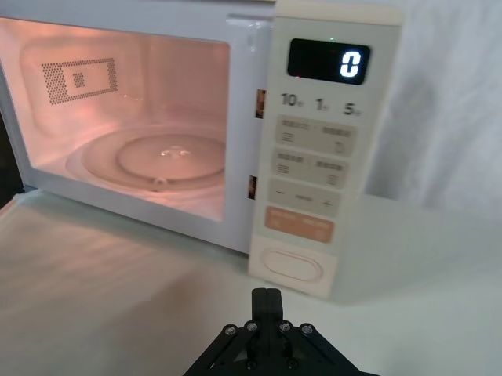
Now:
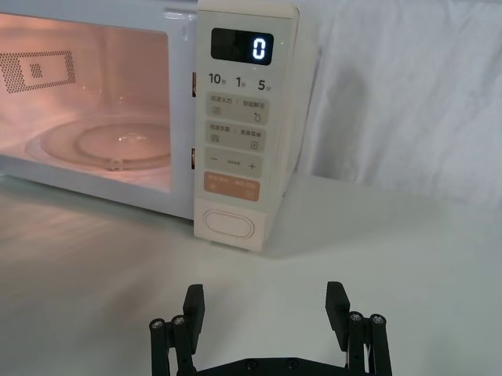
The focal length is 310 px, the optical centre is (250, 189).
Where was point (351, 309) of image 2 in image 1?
out of view
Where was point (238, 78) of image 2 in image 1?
[318, 100]
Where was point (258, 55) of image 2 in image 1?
[348, 72]
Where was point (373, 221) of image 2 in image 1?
[449, 256]
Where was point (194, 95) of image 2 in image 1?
[259, 116]
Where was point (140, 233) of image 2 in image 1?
[187, 266]
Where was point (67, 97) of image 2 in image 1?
[108, 107]
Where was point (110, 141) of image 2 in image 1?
[152, 156]
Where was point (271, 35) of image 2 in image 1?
[368, 48]
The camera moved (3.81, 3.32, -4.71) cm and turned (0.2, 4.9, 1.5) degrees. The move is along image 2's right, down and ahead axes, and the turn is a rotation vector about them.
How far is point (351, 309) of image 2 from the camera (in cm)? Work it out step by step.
In image 1: out of view, so can't triangulate
Depth by eye ~ 30.4 cm
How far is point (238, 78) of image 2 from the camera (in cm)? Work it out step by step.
In image 1: (318, 100)
Lens distortion: small
Without the rotation = (318, 100) rotated by (-0.2, -4.9, -1.5) degrees = (288, 101)
Shift in x = 288 - 238 = 50 px
Pixels from centre = 288 - 250 = 38 px
Depth = (focal length * move right - pixels from centre * move ahead) / shift = (310 * 3.81 - 38 * (-4.71)) / 50 = (1181.1 - (-178.98)) / 50 = 1360.08 / 50 = 27.2 cm
